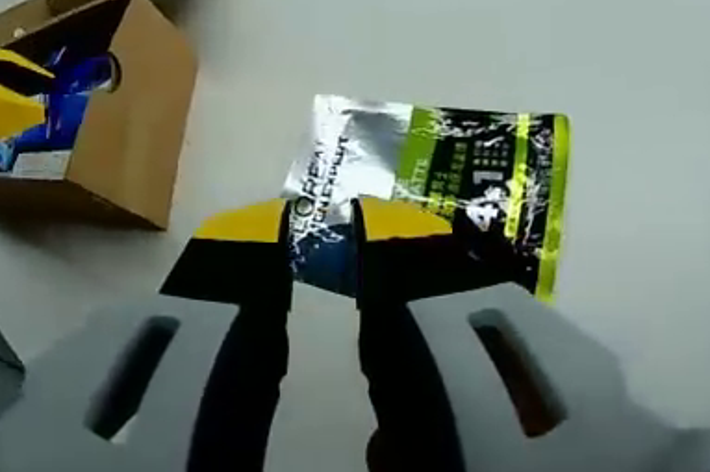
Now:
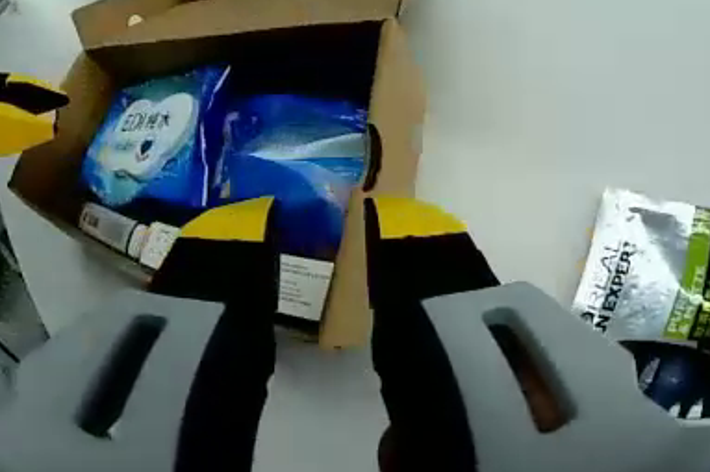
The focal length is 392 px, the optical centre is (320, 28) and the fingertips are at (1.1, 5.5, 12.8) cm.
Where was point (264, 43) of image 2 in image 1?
[80, 24]
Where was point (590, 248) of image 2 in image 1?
[305, 144]
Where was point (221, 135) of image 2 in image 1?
[62, 93]
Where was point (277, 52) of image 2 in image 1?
[89, 29]
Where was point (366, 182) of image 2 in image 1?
[106, 95]
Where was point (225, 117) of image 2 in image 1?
[71, 83]
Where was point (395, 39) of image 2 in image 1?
[139, 4]
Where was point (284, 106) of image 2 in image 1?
[96, 64]
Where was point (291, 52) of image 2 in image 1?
[96, 27]
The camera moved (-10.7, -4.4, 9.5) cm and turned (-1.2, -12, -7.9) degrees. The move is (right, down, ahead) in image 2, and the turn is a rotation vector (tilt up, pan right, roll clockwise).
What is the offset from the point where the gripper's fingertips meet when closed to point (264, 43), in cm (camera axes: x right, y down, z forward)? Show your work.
In image 1: (80, 24)
Lens distortion: too large to triangulate
Depth by eye ≈ 23.4 cm
Right of the camera = (x − centre x) × depth ÷ focal length = (264 − 320) × 23.4 ÷ 392 = -3.3 cm
Down from the camera = (y − centre y) × depth ÷ focal length = (43 − 28) × 23.4 ÷ 392 = 0.9 cm
Offset = (right, down, depth) − fingertips = (-3.3, 0.9, 23.4) − (1.1, 5.5, 12.8) = (-4.4, -4.6, 10.6) cm
Between the fingers? no
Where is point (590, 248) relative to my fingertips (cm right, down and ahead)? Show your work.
In image 1: (305, 144)
Lens distortion: too large to triangulate
Depth by eye ≈ 14.4 cm
Right of the camera ≈ 14.2 cm
Down from the camera ≈ 11.6 cm
Offset = (right, down, depth) − fingertips = (14.2, 11.6, 14.4) − (1.1, 5.5, 12.8) = (13.1, 6.1, 1.6) cm
Between the fingers? no
